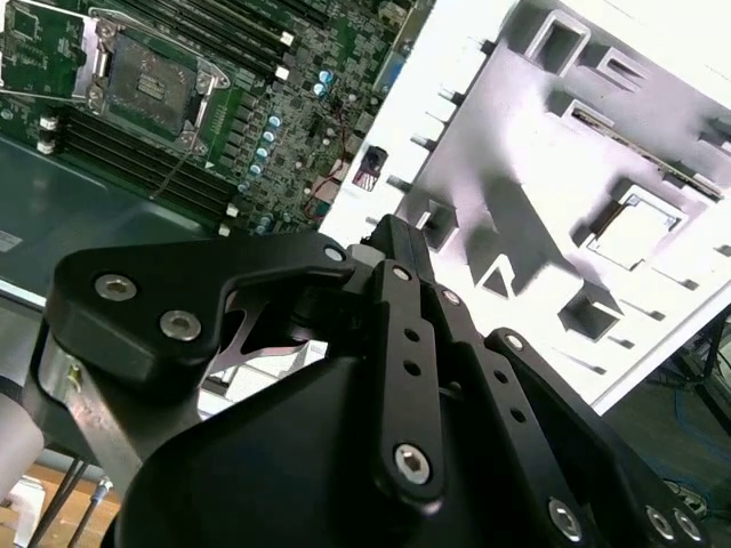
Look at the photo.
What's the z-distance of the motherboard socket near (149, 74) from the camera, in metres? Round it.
The motherboard socket near (149, 74) lies at roughly 0.32 metres from the camera.
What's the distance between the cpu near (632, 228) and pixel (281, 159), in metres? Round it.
Straight-line distance, the cpu near (632, 228) to pixel (281, 159): 0.28 metres.
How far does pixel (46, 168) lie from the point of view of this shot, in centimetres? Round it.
The camera sees pixel (46, 168) at a depth of 35 centimetres.
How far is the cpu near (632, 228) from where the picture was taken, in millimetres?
In camera coordinates, the cpu near (632, 228) has a depth of 359 millimetres.
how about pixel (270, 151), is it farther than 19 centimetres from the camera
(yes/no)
yes
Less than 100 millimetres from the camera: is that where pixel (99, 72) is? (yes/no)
no
